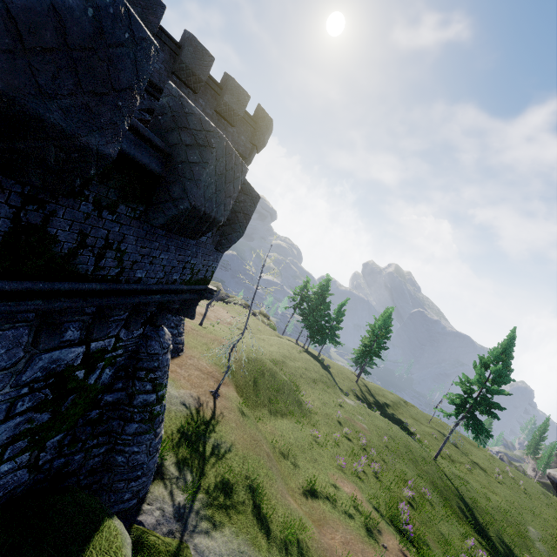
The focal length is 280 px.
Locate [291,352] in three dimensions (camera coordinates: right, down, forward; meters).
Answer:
(1.61, 9.52, 35.62)

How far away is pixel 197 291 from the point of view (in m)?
7.98

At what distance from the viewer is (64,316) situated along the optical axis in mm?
4387

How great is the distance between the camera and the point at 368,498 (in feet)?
50.2

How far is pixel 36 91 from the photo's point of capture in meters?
2.14

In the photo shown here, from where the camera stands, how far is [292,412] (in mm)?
20125

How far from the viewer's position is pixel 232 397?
53.4 ft

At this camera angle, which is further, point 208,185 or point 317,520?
point 317,520

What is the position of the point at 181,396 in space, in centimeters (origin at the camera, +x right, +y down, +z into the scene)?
(-466, 566, 1338)

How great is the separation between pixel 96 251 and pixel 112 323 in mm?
2452

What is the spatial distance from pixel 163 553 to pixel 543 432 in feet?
306

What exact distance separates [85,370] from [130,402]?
1983mm

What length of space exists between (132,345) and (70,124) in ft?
19.4

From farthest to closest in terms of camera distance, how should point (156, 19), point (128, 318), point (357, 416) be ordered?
point (357, 416) > point (156, 19) > point (128, 318)

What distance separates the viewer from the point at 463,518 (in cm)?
2250

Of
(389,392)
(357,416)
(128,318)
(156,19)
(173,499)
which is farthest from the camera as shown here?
(389,392)

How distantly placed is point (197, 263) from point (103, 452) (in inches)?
217

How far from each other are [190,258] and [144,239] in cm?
178

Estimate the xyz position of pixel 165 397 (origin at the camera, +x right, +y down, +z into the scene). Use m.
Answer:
(-3.42, 3.61, 8.46)

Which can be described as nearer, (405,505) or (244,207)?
(244,207)

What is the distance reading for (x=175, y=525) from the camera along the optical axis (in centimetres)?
825

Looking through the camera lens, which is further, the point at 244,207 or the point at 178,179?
the point at 244,207

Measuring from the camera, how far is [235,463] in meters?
11.4
